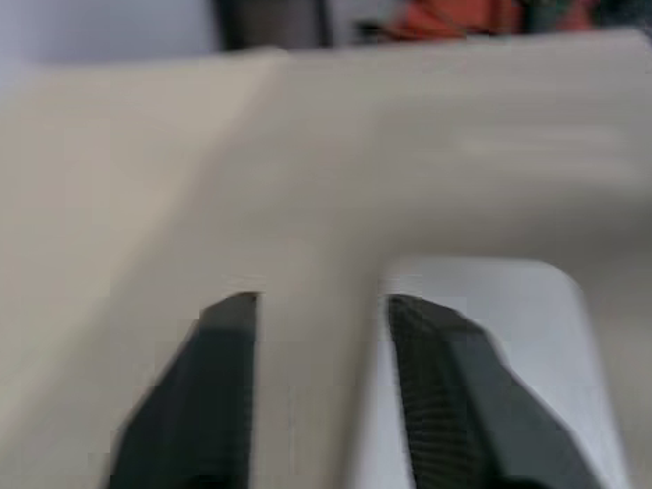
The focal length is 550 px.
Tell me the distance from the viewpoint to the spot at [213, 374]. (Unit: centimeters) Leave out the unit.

6.7

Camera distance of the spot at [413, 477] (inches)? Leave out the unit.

3.2

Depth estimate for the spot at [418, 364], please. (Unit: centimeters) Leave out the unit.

7.9

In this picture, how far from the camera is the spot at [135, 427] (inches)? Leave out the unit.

2.4

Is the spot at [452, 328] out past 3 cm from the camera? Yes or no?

yes

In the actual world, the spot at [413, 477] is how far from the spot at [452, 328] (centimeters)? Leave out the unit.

2.4

